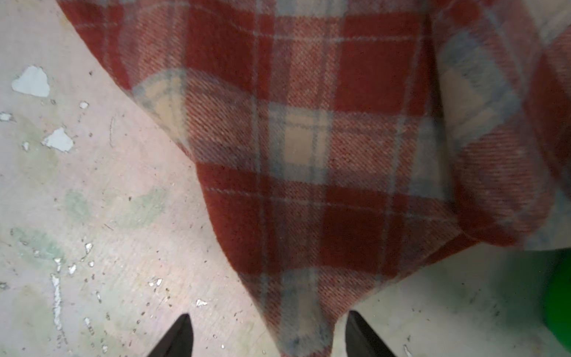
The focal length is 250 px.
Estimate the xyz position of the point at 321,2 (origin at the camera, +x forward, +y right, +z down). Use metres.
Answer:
(0.139, 0.019, -0.090)

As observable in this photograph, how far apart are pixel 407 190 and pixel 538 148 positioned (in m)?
0.059

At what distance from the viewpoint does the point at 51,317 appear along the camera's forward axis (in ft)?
0.469

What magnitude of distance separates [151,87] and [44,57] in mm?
82

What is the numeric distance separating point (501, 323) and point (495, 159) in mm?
139

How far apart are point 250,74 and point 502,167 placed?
135mm

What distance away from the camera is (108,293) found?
14.8cm

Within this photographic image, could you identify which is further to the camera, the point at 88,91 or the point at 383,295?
the point at 383,295

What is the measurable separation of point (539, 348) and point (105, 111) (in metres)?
0.344

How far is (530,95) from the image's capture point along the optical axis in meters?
0.132

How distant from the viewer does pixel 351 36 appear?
142 mm

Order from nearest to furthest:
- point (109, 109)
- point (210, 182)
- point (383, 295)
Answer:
point (210, 182) → point (109, 109) → point (383, 295)

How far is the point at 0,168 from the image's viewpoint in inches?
5.38

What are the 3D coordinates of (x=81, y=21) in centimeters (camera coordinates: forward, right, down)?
(13.1, -11.5, -8.2)

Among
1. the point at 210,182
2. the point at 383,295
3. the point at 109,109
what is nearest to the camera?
the point at 210,182

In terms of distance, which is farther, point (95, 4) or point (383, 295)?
point (383, 295)

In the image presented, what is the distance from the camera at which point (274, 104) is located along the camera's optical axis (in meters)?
0.147

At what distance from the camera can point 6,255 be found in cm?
13.8

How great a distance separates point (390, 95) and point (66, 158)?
0.196 metres

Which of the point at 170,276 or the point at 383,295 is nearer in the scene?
the point at 170,276

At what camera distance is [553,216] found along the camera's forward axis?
0.440ft

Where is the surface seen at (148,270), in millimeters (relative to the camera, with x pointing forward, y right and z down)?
(152, -88, 55)

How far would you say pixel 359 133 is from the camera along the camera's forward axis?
0.150 m
